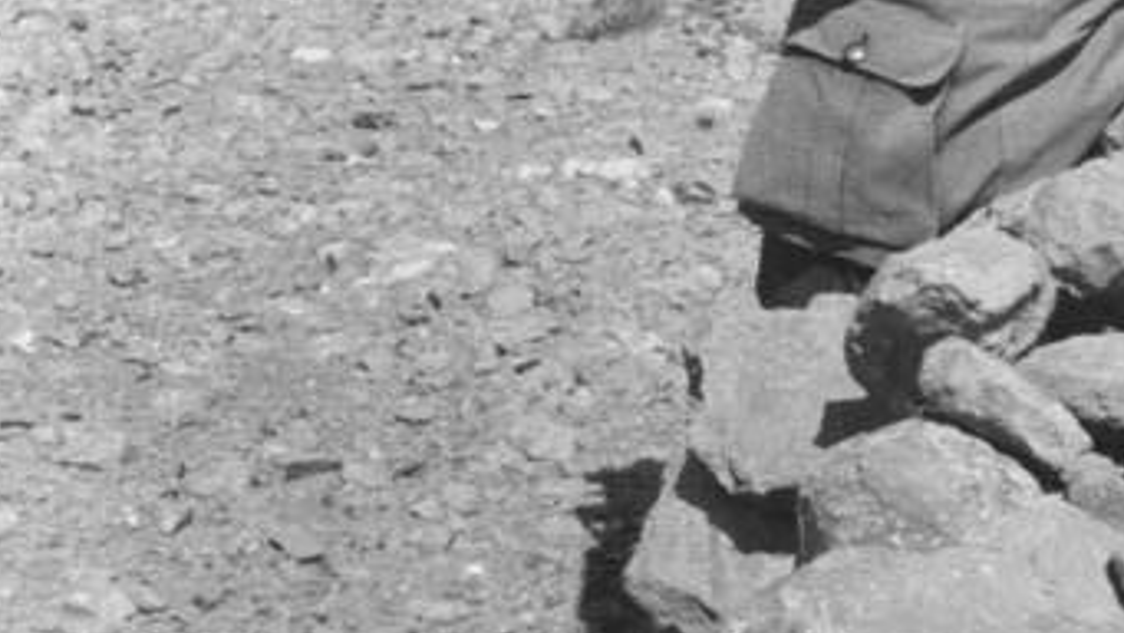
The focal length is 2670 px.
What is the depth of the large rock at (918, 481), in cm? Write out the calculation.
Endpoints: (795, 512), (1039, 484)
Real span ≈ 33.6 cm
Span in pixels = √((1039 - 795)² + (512 - 484)²) = 246 px
Depth = focal length · real span / span in pixels = 2670 · 33.6 / 246 = 364.7 cm
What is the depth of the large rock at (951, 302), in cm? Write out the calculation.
Endpoints: (845, 358), (1050, 268)
Real span ≈ 32.5 cm
Span in pixels = √((1050 - 845)² + (358 - 268)²) = 224 px
Depth = focal length · real span / span in pixels = 2670 · 32.5 / 224 = 387.4 cm
